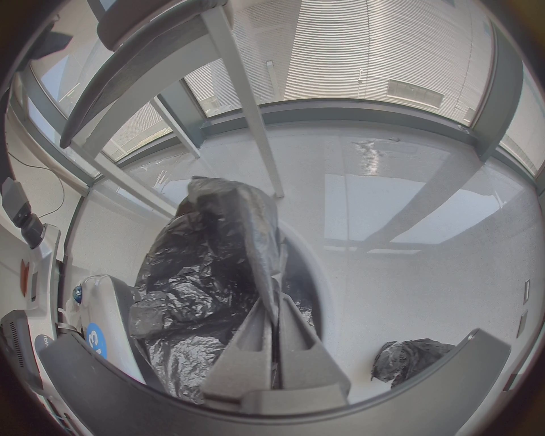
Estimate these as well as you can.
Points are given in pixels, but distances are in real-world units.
| measured distance the spot at [359, 271] to the spot at [186, 171] | 30.1 inches |
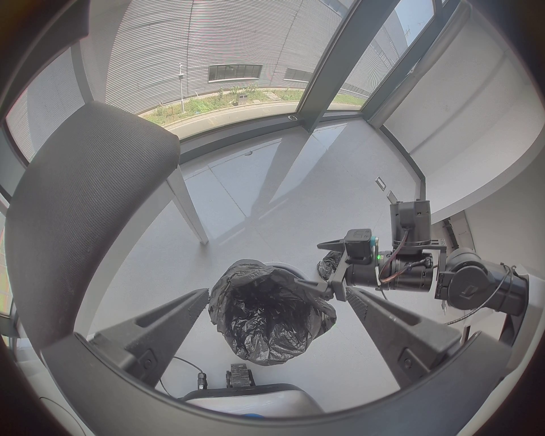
| measured distance the spot at [151, 148] to the spot at [327, 143] | 46.1 inches |
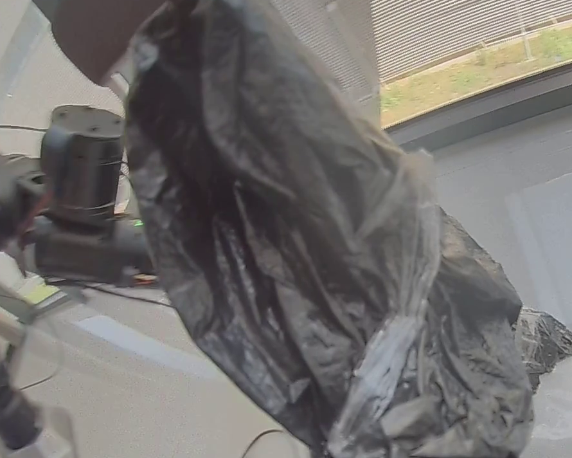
| measured distance the spot at [450, 71] to the spot at [562, 182] | 15.7 inches |
